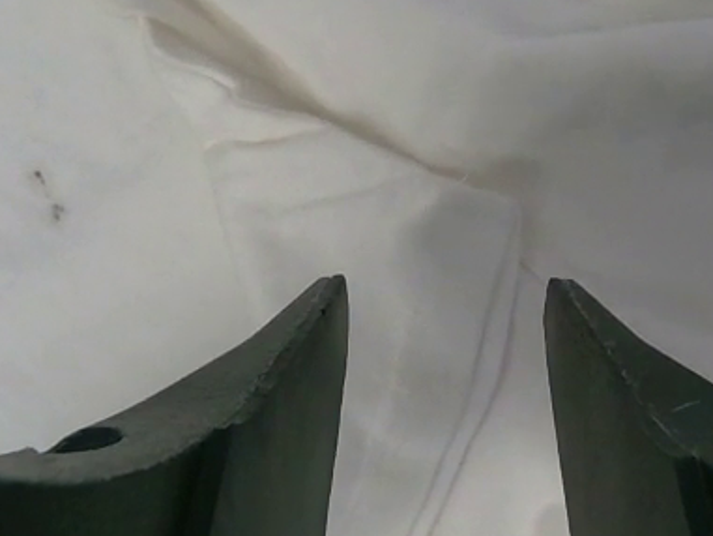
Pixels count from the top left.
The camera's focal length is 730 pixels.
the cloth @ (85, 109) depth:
0.217m
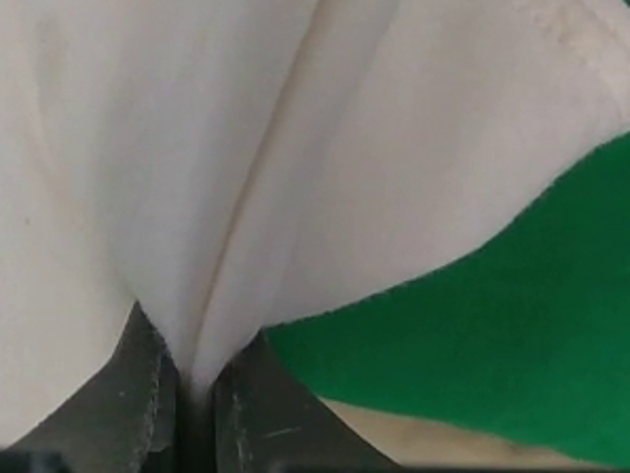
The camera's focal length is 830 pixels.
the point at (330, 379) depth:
0.227m
